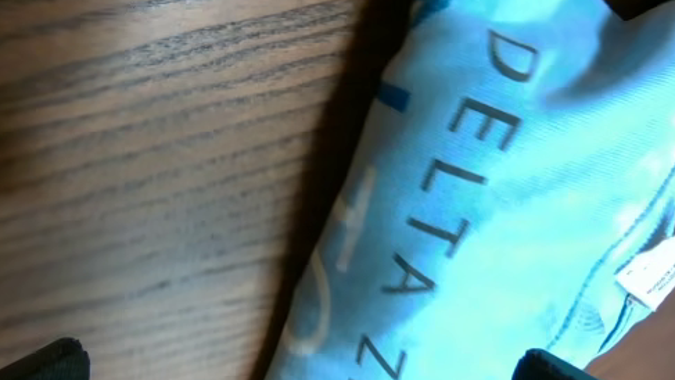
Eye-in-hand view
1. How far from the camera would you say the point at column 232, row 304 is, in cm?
15.3 cm.
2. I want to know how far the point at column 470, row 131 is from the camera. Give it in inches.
4.6 in.
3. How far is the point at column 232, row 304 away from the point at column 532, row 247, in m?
0.098 m.
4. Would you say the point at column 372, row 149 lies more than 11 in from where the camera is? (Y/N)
N.
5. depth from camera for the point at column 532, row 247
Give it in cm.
13.3 cm.
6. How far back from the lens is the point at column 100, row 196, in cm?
11.8 cm.
